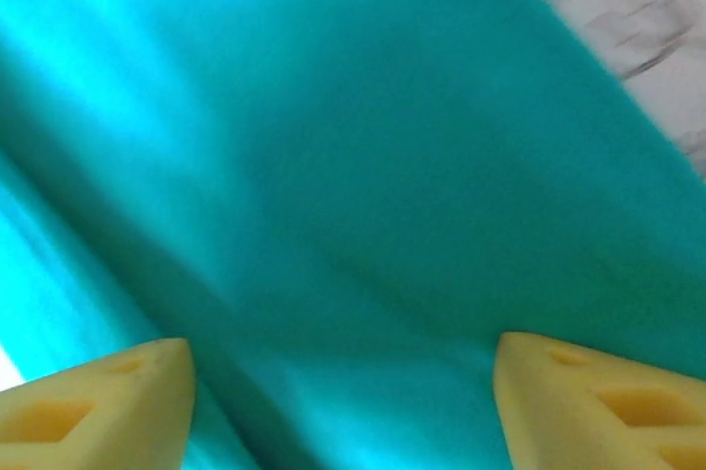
- How far in the gripper's pointing direction does the teal cloth at 243,105 lie beyond the fingertips, in cm?
- roughly 2.6 cm
- Should the TCP slide left or right to align with the teal cloth at 243,105?
- left
- How far is the teal cloth at 243,105 from the tool's pointing line, up or down, in the wrist camera image, in cm?
- up 3.9 cm
